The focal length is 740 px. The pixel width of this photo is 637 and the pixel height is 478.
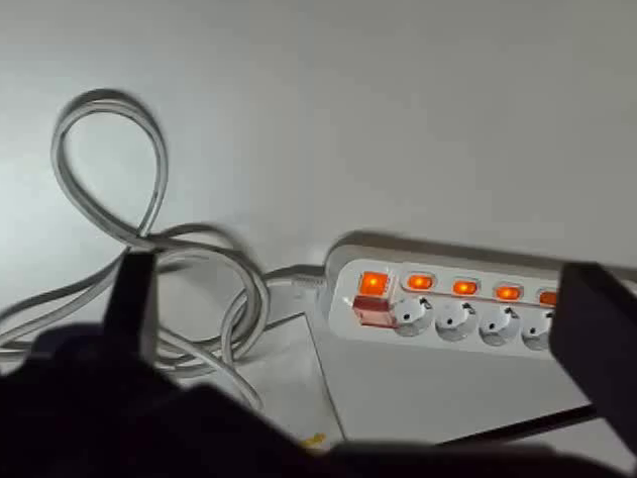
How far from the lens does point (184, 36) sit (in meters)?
0.557

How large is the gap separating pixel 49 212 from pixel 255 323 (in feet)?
0.656

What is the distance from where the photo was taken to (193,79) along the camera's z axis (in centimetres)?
57.2

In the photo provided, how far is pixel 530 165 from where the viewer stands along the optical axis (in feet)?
2.235

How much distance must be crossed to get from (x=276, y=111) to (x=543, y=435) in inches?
17.14

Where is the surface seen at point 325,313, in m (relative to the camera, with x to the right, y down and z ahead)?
(0.005, 0.064, 0.645)

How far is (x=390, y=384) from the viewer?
2.358 ft

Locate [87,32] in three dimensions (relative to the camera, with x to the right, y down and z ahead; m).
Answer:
(-0.174, -0.156, 0.536)

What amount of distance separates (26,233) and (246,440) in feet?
1.767

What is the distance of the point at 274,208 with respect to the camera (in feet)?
2.066

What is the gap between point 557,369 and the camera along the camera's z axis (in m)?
0.765

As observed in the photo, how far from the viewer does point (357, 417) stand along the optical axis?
72.1cm

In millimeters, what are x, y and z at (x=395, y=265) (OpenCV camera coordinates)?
(63, 22, 639)

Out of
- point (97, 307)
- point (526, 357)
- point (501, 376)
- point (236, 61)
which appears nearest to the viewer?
point (236, 61)

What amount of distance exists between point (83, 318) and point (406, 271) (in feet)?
0.911

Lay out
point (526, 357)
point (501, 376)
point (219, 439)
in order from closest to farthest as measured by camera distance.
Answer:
point (219, 439) → point (526, 357) → point (501, 376)

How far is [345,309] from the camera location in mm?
637

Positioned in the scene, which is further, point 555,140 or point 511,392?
point 511,392

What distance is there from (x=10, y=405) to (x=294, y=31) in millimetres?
510

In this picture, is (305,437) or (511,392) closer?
(305,437)

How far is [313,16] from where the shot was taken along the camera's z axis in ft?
1.904

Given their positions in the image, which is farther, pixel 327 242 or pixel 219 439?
pixel 327 242

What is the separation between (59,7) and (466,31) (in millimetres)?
326
